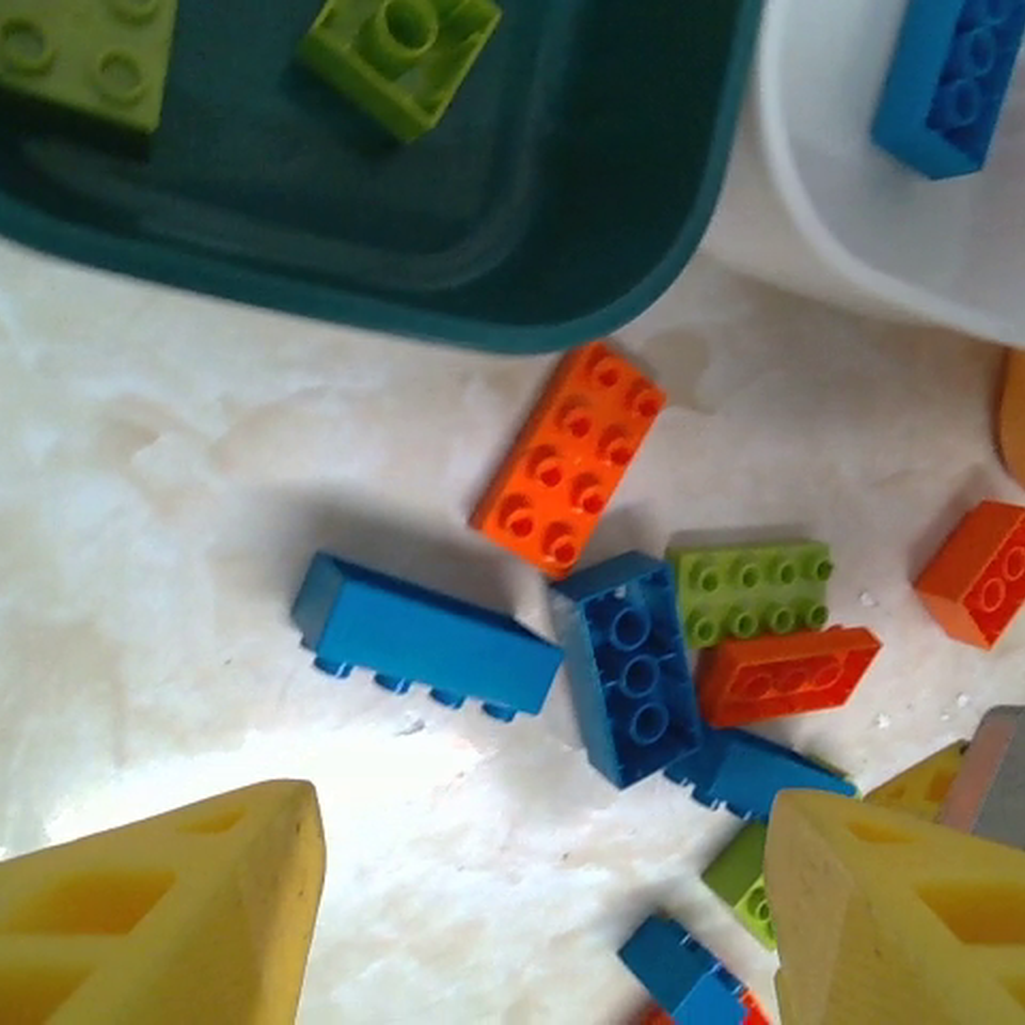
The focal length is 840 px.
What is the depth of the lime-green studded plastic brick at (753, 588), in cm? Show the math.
Actual size ~ 3.3 cm
Edge pixels: (746, 543), (762, 636)
Size in pixels = sqrt((762 - 746)**2 + (636 - 543)**2) = 94 px
Distance = focal length * actual size / size in pixels = 840 * 3.3 / 94 = 29.5 cm
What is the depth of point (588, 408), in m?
0.234
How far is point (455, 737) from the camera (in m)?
0.249
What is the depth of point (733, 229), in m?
0.218
